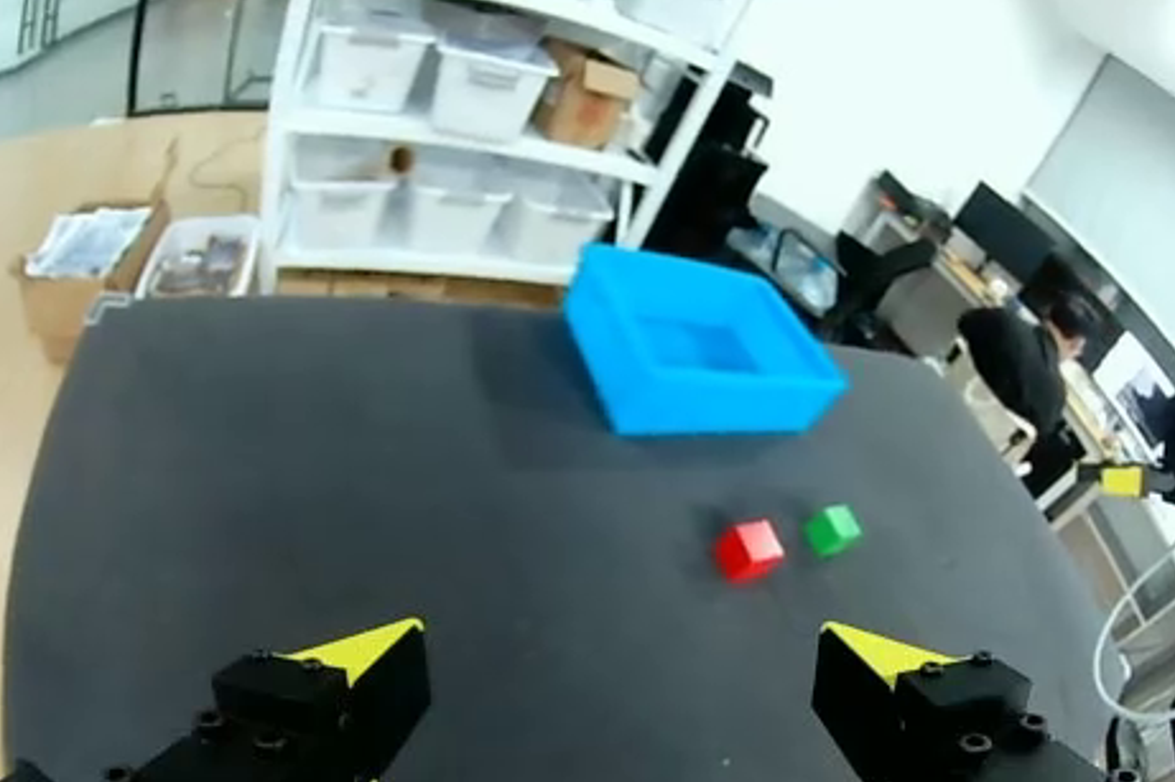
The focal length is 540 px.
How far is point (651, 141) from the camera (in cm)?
174.9
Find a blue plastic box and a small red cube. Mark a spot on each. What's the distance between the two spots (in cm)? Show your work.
Blue plastic box: pixel (692, 345), depth: about 53.8 cm
Small red cube: pixel (748, 548), depth: about 34.7 cm
Difference in the image plane: about 16.7 cm
Depth difference = 53.8 - 34.7 = 19.1 cm
Total distance = sqrt(difference in the image plane^2 + depth difference^2) = sqrt(16.7^2 + 19.1^2) = 25.4 cm
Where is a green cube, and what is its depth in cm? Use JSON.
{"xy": [834, 528], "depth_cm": 39.9}
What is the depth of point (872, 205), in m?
2.390
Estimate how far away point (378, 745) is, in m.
0.079
